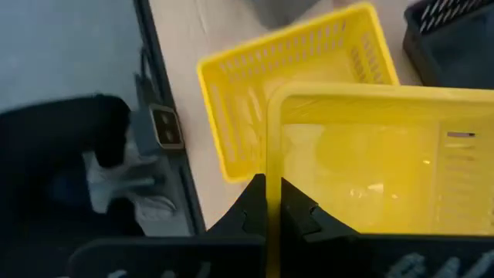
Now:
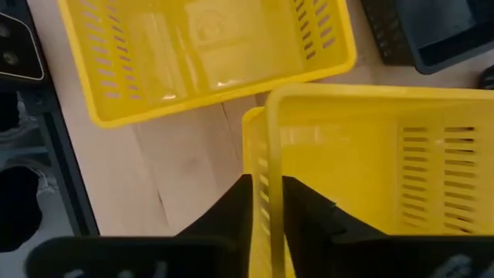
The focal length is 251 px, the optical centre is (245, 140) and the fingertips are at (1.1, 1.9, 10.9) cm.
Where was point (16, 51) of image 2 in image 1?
[171, 130]
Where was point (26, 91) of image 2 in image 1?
[172, 157]
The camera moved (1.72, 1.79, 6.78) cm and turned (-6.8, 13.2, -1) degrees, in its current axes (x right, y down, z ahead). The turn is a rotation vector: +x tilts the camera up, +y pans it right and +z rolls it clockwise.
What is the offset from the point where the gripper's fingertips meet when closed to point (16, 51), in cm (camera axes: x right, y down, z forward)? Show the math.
Same point in image 1: (171, 130)
Lens distortion: small
Without the rotation = (171, 130) rotated by (6.8, -13.2, 1) degrees = (101, 95)
Shift in x = 101 - 16 = 85 px
Pixels from centre = 101 - 245 = -144 px
Depth = (focal length * move right - pixels from centre * move ahead) / shift = (251 * 1.72 - (-144) * 6.78) / 85 = (431.72 - (-976.32)) / 85 = 1408.04 / 85 = 16.6 cm
Right of the camera ~ -15.4 cm
Down from the camera ~ -6.0 cm
From the fingertips = (right, down, depth) - fingertips = (-15.4, -6.0, 16.6) - (1.1, 1.9, 10.9) = (-16.5, -7.9, 5.7) cm
Would closing now pinch that exact spot? no
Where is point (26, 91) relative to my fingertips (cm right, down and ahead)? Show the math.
Same point in image 1: (172, 157)
Lens distortion: small
Without the rotation = (172, 157) rotated by (6.8, -13.2, 1) degrees = (103, 125)
Shift in x = 103 - 26 = 77 px
Pixels from centre = 103 - 245 = -142 px
Depth = (focal length * move right - pixels from centre * move ahead) / shift = (251 * 1.72 - (-142) * 6.78) / 77 = (431.72 - (-962.76)) / 77 = 1394.48 / 77 = 18.1 cm
Right of the camera ~ -16.0 cm
Down from the camera ~ -3.6 cm
From the fingertips = (right, down, depth) - fingertips = (-16.0, -3.6, 18.1) - (1.1, 1.9, 10.9) = (-17.1, -5.5, 7.2) cm
Would closing now pinch that exact spot? no
